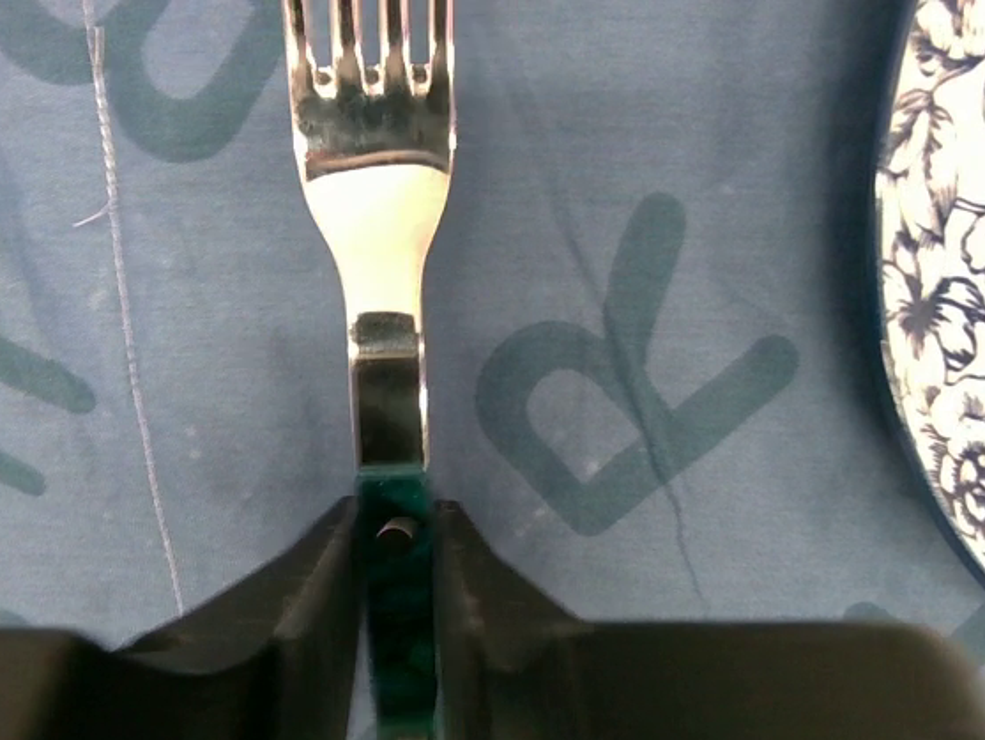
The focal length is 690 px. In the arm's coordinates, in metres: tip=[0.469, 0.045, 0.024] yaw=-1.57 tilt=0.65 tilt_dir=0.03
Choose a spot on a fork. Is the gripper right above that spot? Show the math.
Fork: pixel (375, 176)
Spot straight below the gripper: (401, 514)
Gap right in the picture ≈ -0.002 m
Gap up in the picture ≈ 0.065 m
Picture right, in the arm's axes = (cos(yaw), sin(yaw)) = (cos(-1.57), sin(-1.57)) = (0.001, -1.000)
Picture up, in the arm's axes = (-sin(yaw), cos(yaw)) = (1.000, 0.001)
Move = gap right * picture right + gap up * picture up = -0.002 * (0.001, -1.000) + 0.065 * (1.000, 0.001) = (0.065, 0.002) m
Goal = tip + move = (0.469, 0.045) + (0.065, 0.002) = (0.534, 0.047) m
Distance to move = sqrt(0.065^2 + 0.002^2) = 0.065 m
Lined up (within 0.02 m)? 0.065 >= 0.02, so no
